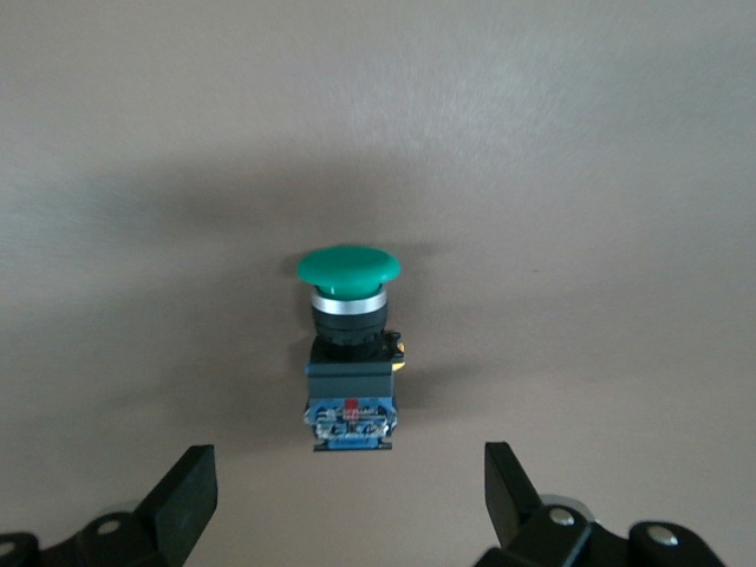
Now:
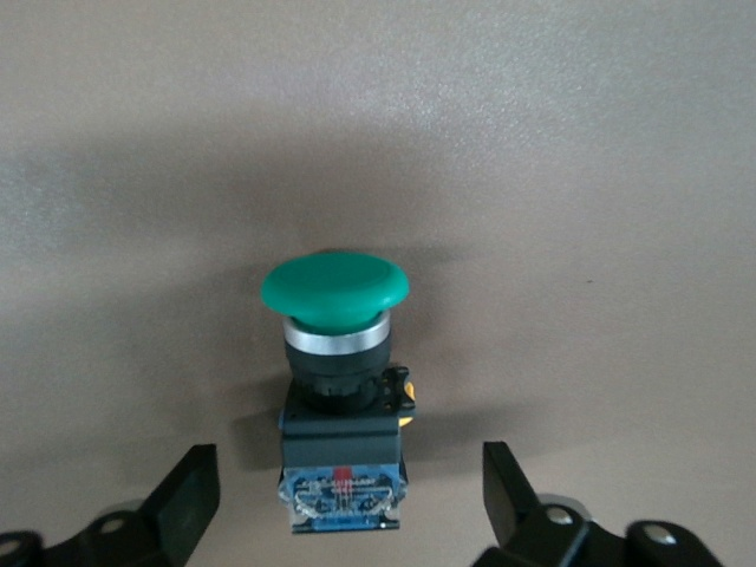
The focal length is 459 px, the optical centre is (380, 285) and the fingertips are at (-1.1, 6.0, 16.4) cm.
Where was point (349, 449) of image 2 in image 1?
[356, 385]
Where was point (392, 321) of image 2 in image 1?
[389, 297]
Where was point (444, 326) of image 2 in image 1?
[428, 302]
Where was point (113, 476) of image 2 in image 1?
[174, 415]
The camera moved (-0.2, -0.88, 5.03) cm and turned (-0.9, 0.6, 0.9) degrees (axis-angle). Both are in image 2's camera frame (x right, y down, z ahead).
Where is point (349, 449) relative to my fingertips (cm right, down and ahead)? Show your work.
Same point in image 1: (356, 385)
Lens distortion: small
With the camera's turn undone = (356, 385) rotated by (0.9, -0.6, -0.9) degrees = (353, 378)
Shift in y = 378 - 449 = -71 px
Pixels from centre = 378 - 285 = 93 px
Depth = (focal length * move down - pixels from centre * move ahead) / shift = (459 * (-0.88) - 93 * 5.03) / (-71) = (-403.92 - 467.79) / (-71) = -871.71 / (-71) = 12.3 cm
Right of the camera = (x - centre x) * depth / focal length = (349 - 380) * 12.3 / 459 = -0.8 cm
Down from the camera = (y - centre y) * depth / focal length = (449 - 285) * 12.3 / 459 = 4.4 cm
Offset = (right, down, depth) - fingertips = (-0.8, 4.4, 12.3) - (-1.1, 6.0, 16.4) = (0.3, -1.6, -4.1) cm
Is that point where the fingertips would close? no
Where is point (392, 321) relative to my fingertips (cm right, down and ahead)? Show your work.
Same point in image 1: (389, 297)
Lens distortion: small
With the camera's turn undone = (389, 297) rotated by (0.9, -0.6, -0.9) degrees = (384, 290)
Shift in y = 290 - 321 = -31 px
Pixels from centre = 290 - 285 = 5 px
Depth = (focal length * move down - pixels from centre * move ahead) / shift = (459 * (-0.88) - 5 * 5.03) / (-31) = (-403.92 - 25.15) / (-31) = -429.07 / (-31) = 13.8 cm
Right of the camera = (x - centre x) * depth / focal length = (392 - 380) * 13.8 / 459 = 0.4 cm
Down from the camera = (y - centre y) * depth / focal length = (321 - 285) * 13.8 / 459 = 1.1 cm
Offset = (right, down, depth) - fingertips = (0.4, 1.1, 13.8) - (-1.1, 6.0, 16.4) = (1.5, -4.9, -2.6) cm
Is that point where the fingertips would close? no
